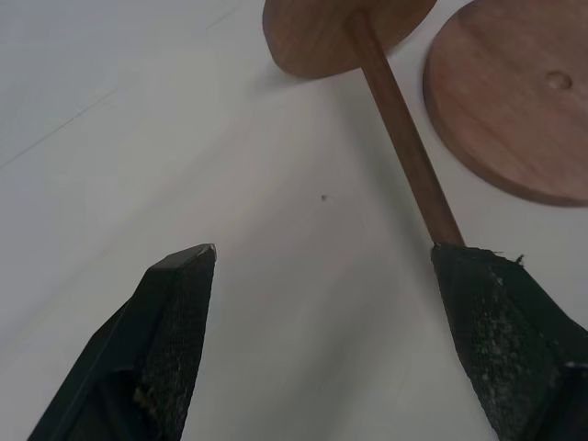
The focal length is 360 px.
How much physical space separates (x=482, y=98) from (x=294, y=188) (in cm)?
11.4

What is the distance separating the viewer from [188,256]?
88 mm

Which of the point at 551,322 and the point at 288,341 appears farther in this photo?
the point at 288,341

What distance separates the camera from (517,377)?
64mm

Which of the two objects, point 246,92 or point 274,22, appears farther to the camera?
point 246,92

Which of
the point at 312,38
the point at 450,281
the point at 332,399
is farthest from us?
the point at 312,38

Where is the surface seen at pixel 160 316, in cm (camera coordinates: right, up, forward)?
(-2.4, -1.7, 6.5)

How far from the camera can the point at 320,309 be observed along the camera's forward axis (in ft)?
0.554

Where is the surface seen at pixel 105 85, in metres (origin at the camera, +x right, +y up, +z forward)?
(-0.127, 0.092, 0.242)

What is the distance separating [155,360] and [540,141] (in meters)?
0.205

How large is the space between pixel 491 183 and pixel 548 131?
0.130ft

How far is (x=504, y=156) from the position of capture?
7.27 inches

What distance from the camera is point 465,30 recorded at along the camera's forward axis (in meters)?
0.212

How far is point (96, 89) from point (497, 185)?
25.5 centimetres

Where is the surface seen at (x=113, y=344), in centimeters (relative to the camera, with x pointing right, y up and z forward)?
(-3.1, -2.1, 6.2)

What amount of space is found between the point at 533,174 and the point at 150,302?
18.9cm

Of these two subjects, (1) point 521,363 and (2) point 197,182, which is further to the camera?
(2) point 197,182

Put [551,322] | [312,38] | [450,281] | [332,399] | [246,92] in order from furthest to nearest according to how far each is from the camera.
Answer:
[246,92], [312,38], [332,399], [450,281], [551,322]

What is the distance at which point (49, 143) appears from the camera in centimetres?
22.9

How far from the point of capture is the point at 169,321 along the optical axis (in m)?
0.068

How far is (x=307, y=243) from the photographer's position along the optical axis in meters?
0.186

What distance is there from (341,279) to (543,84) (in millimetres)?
155

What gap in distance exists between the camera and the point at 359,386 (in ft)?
0.502
